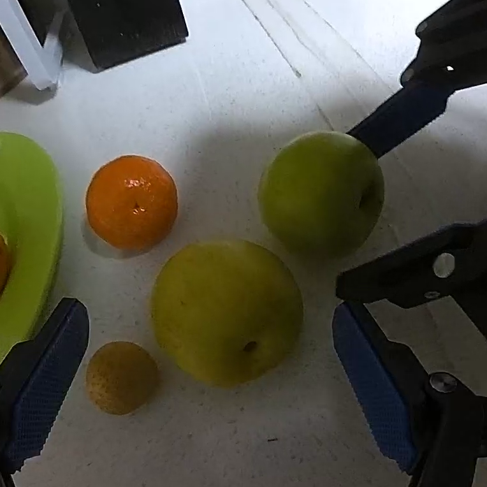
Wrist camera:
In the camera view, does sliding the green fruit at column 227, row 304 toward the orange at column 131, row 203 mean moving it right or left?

Left

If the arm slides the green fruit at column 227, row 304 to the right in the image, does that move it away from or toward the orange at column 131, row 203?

Away from

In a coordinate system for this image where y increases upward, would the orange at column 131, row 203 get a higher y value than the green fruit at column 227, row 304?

Yes

